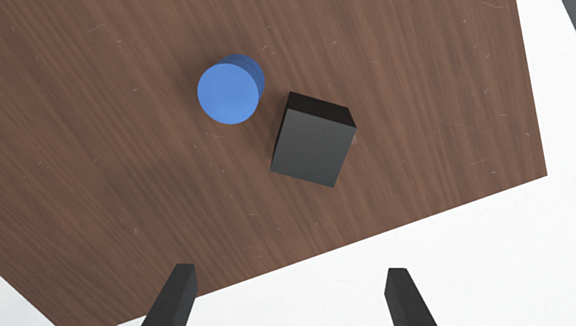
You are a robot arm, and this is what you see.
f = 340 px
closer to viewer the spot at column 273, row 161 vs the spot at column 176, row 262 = The spot at column 273, row 161.
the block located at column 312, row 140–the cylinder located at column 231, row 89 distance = 53 mm.
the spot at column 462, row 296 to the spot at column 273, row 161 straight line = 222 mm.
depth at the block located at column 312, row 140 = 191 mm.
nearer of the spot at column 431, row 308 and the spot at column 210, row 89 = The spot at column 210, row 89.
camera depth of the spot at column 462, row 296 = 295 mm.
